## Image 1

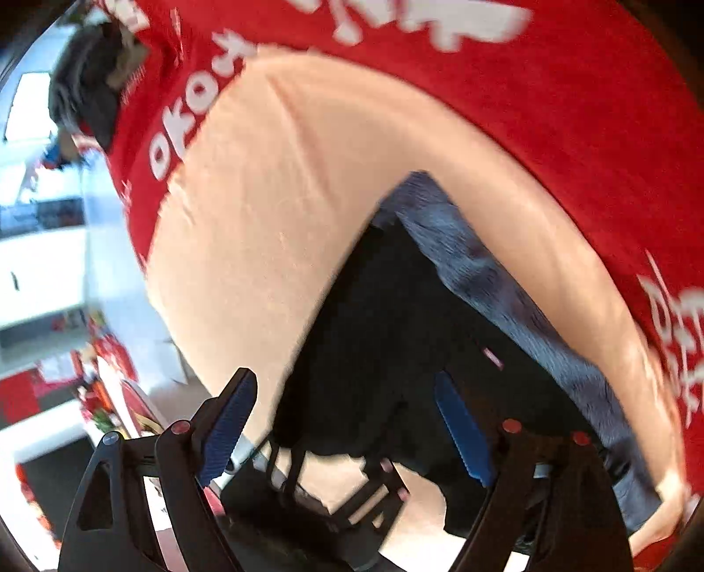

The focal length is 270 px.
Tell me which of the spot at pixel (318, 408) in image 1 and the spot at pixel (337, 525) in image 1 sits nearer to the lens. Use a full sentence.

For the spot at pixel (318, 408) in image 1 versus the spot at pixel (337, 525) in image 1, closer to the camera is the spot at pixel (337, 525) in image 1.

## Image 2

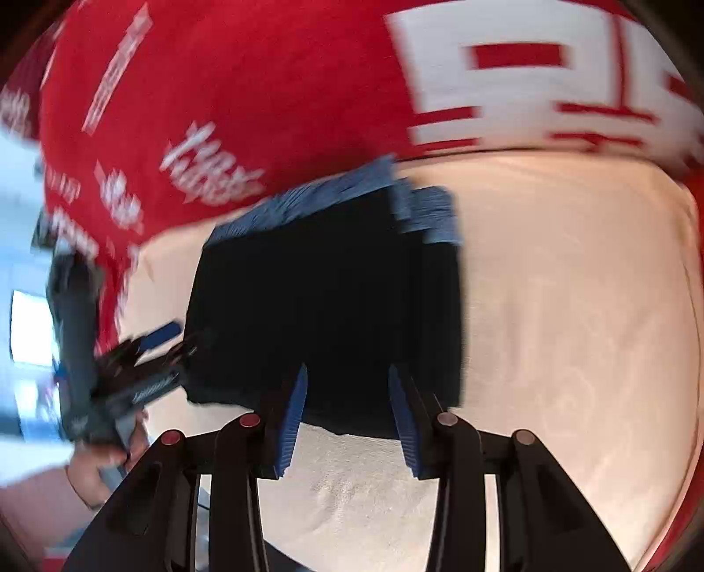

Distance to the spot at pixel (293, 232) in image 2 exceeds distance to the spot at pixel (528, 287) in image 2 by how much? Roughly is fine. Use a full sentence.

The front-to-back separation from the spot at pixel (528, 287) in image 2 back to the spot at pixel (293, 232) in image 2 is 2 inches.

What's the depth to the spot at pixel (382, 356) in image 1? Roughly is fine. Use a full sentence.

Judging by eye, the spot at pixel (382, 356) in image 1 is 10 inches from the camera.

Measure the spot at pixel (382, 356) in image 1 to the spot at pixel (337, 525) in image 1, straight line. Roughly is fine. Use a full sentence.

The segment joining the spot at pixel (382, 356) in image 1 and the spot at pixel (337, 525) in image 1 has a length of 6 inches.

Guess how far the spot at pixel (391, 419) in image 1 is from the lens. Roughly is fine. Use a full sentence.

The camera sees the spot at pixel (391, 419) in image 1 at a depth of 10 inches.

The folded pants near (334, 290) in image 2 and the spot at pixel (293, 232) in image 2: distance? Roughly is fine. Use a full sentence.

The Euclidean distance from the folded pants near (334, 290) in image 2 to the spot at pixel (293, 232) in image 2 measures 3 inches.

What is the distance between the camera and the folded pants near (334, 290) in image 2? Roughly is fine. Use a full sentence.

The camera's distance to the folded pants near (334, 290) in image 2 comes out to 8 inches.

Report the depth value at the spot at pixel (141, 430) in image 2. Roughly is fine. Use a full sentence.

From the lens, the spot at pixel (141, 430) in image 2 is about 6 inches away.

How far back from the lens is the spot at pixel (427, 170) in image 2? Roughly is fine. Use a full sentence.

The z-distance from the camera to the spot at pixel (427, 170) in image 2 is 9 inches.

